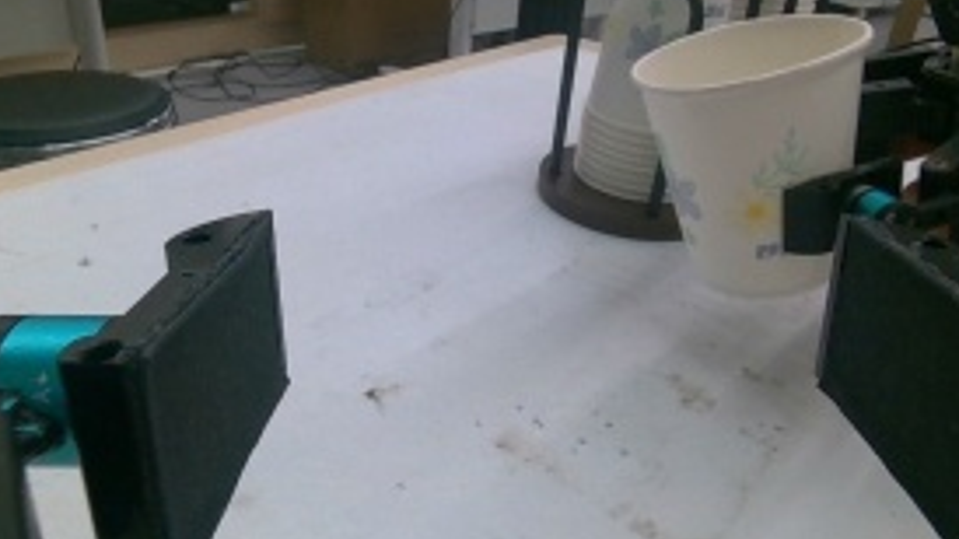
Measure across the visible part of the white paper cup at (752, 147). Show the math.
Real span ≈ 10.3 cm
Edges: (752, 22), (752, 295)
Apparent span = 295 - 22 = 273 px
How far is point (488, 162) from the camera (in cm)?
46.3
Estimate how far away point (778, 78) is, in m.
0.225
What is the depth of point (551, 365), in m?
0.292
